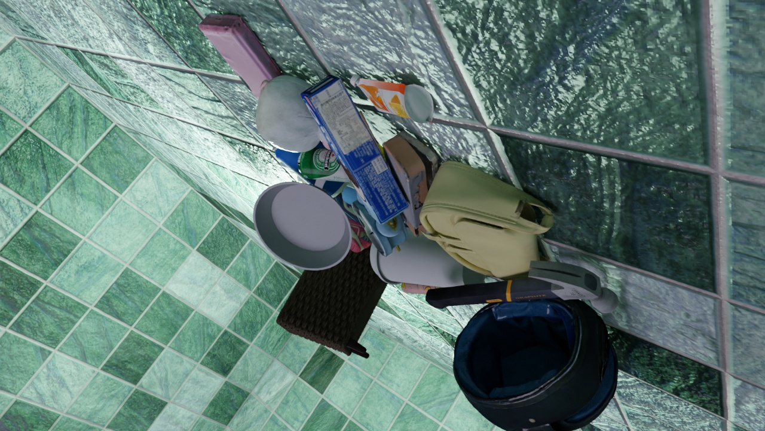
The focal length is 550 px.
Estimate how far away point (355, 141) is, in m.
0.780
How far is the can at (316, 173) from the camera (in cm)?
104.9
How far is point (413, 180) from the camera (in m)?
0.837
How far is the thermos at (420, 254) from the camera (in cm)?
108.6
